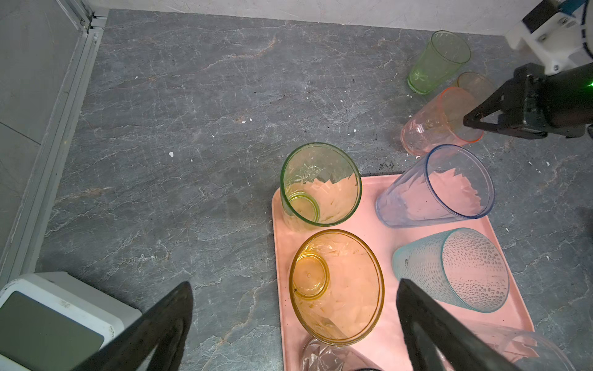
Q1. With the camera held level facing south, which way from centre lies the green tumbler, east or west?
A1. west

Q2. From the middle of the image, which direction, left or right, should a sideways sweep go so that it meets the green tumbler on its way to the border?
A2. right

